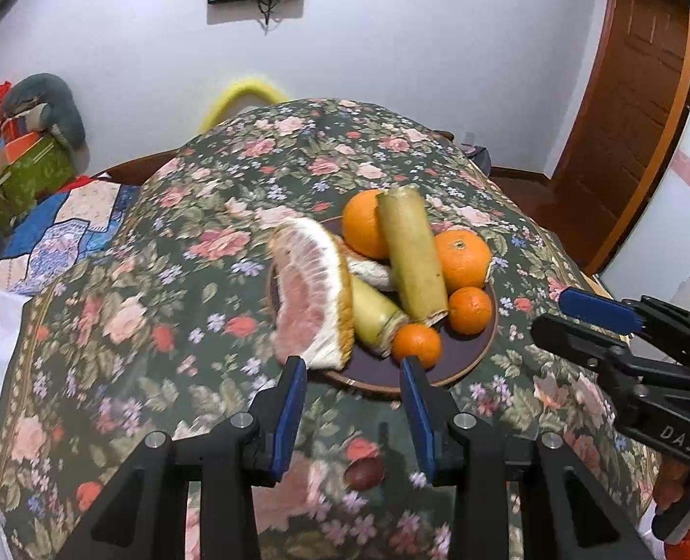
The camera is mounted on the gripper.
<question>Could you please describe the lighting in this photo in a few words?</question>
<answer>Bright and fairly even</answer>
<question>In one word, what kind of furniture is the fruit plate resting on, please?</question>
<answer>Table</answer>
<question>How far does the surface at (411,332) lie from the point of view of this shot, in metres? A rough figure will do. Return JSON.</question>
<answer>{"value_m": 0.19}</answer>
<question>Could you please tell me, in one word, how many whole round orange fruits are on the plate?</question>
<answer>Four</answer>
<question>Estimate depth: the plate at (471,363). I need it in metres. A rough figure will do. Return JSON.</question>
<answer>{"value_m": 0.19}</answer>
